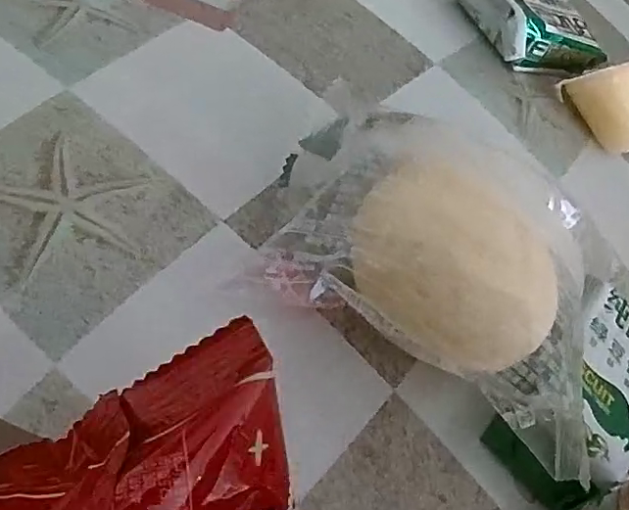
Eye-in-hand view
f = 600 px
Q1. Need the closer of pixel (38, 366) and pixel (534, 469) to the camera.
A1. pixel (38, 366)

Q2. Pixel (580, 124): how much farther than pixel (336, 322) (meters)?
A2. roughly 0.091 m

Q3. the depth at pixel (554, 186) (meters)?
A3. roughly 0.226 m

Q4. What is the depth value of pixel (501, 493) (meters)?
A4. roughly 0.160 m

